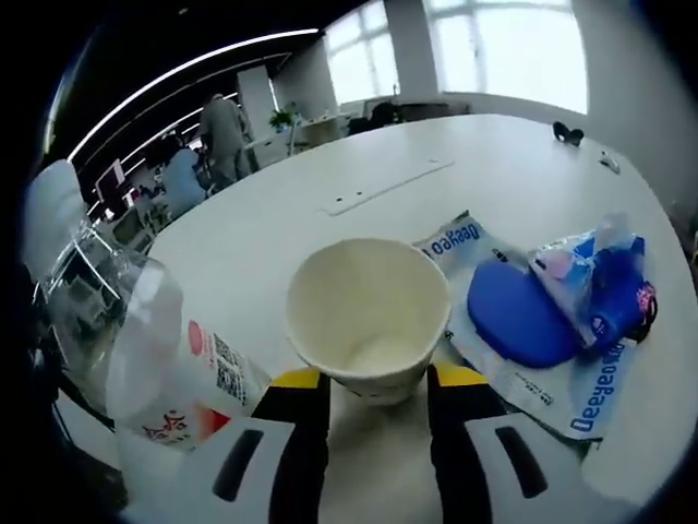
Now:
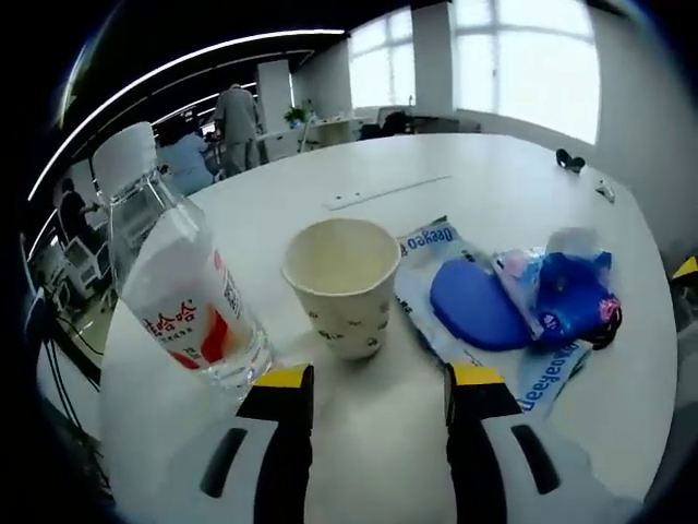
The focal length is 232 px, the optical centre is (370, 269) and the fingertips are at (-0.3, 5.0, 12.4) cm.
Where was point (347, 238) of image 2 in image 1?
[367, 261]
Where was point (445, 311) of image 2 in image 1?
[488, 328]
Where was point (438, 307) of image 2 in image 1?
[480, 324]
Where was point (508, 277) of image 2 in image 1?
[551, 279]
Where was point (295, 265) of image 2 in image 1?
[299, 314]
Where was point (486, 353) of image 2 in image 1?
[538, 371]
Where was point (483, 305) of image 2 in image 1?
[525, 313]
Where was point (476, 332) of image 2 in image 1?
[523, 348]
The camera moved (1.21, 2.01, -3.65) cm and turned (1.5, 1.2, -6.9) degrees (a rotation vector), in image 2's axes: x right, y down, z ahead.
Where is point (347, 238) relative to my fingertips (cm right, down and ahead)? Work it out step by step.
In image 1: (367, 261)
Lens distortion: small
Without the rotation = (367, 261) rotated by (-1.5, -1.2, 6.9) degrees = (363, 266)
Parallax in y = 266 - 238 = 28 px
Pixels from centre = 266 - 269 = -3 px
Depth = (focal length * move down - pixels from centre * move ahead) / parallax = (232 * 2.01 - (-3) * (-3.65)) / 28 = (466.32 - 10.95) / 28 = 455.37 / 28 = 16.3 cm
Right of the camera = (x - centre x) * depth / focal length = (347 - 370) * 16.3 / 232 = -1.6 cm
Down from the camera = (y - centre y) * depth / focal length = (238 - 269) * 16.3 / 232 = -2.2 cm
From the fingertips = (right, down, depth) - fingertips = (-1.6, -2.2, 16.3) - (-0.3, 5.0, 12.4) = (-1.3, -7.2, 3.9) cm
Would closing now pinch that exact spot? no
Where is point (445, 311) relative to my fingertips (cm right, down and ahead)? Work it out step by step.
In image 1: (488, 328)
Lens distortion: too large to triangulate
Depth by eye: about 17.4 cm
Right of the camera: about 5.9 cm
Down from the camera: about 3.3 cm
From the fingertips = (right, down, depth) - fingertips = (5.9, 3.3, 17.4) - (-0.3, 5.0, 12.4) = (6.2, -1.7, 5.0) cm
Would closing now pinch that exact spot? no
